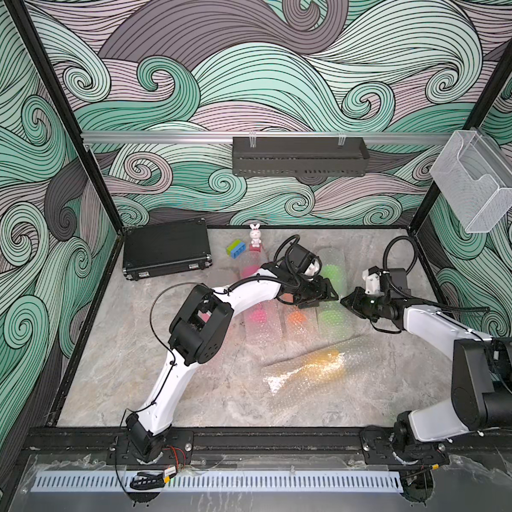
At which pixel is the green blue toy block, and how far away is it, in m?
(235, 249), 1.148 m
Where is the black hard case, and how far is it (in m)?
(184, 243), 1.219 m
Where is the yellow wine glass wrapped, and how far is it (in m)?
(327, 364), 0.795 m
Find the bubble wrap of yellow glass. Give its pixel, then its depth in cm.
(353, 369), 80.2 cm
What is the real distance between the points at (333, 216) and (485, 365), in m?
0.843
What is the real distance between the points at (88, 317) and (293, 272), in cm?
72.4
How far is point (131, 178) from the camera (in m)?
1.114
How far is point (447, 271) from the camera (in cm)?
107.5
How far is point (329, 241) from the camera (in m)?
1.188
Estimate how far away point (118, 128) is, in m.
0.963
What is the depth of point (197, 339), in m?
0.572
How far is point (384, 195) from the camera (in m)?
1.177
